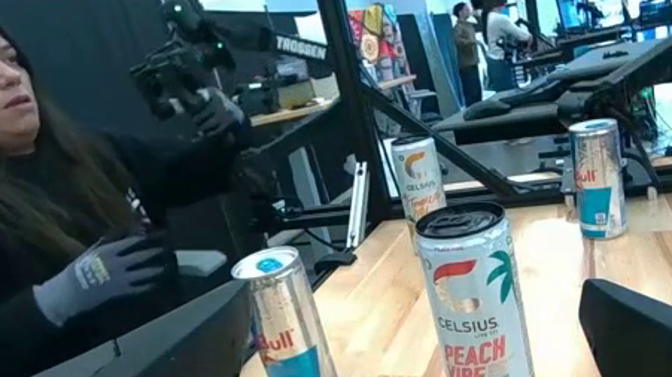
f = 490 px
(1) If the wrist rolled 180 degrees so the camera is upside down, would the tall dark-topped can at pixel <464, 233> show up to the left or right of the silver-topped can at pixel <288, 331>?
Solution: left
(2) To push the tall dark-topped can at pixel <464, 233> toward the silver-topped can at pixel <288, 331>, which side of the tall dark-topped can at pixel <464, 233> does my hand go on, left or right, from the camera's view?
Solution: right
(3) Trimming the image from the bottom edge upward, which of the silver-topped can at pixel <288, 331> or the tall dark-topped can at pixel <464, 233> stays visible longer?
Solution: the tall dark-topped can
